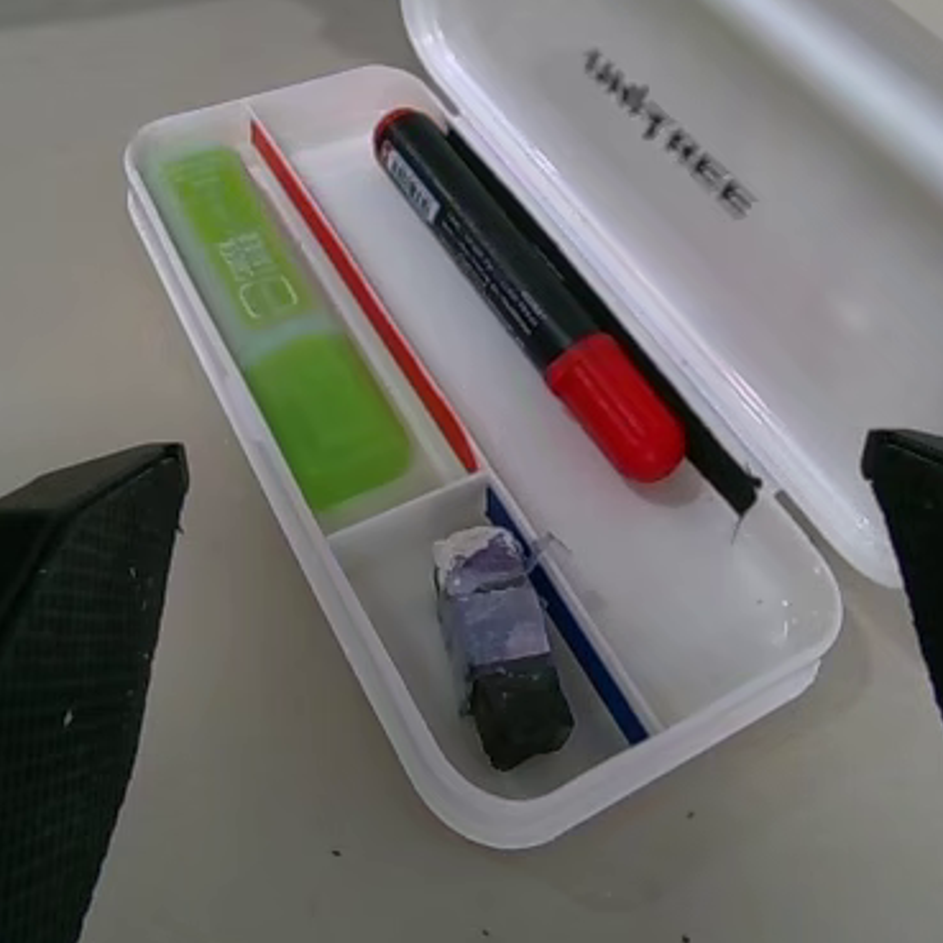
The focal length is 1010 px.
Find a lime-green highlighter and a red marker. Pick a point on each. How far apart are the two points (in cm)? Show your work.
Lime-green highlighter: at (338, 430), depth ≈ 22.3 cm
Red marker: at (594, 374), depth ≈ 22.4 cm
Difference in the image plane ≈ 5.8 cm
Depth difference = 22.4 - 22.3 = 0.1 cm
Distance = √(difference in the image plane² + depth difference²) = √(5.8² + 0.1²) = 5.8 cm
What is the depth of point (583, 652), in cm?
19.4
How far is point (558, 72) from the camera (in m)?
0.251
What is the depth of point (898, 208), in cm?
17.0
